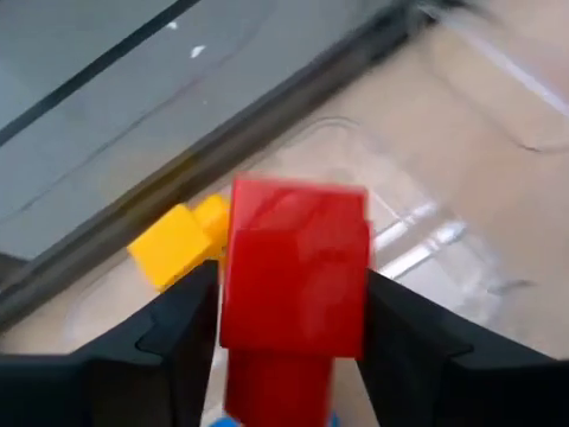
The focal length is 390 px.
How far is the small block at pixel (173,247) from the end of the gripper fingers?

Distance from the claw tips to the small block at pixel (173,247) is estimated at 10.0cm.

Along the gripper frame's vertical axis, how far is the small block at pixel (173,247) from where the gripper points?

The gripper's vertical error to the small block at pixel (173,247), expressed in its own frame, is 2.7cm down.

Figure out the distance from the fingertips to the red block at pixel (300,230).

The distance from the fingertips to the red block at pixel (300,230) is 3.1cm.

